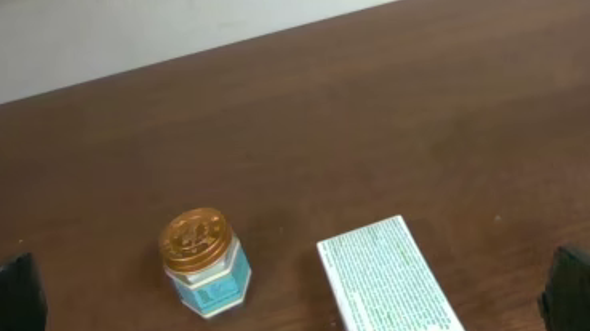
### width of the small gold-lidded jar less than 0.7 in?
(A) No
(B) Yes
(A) No

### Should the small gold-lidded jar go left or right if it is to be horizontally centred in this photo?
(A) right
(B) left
(A) right

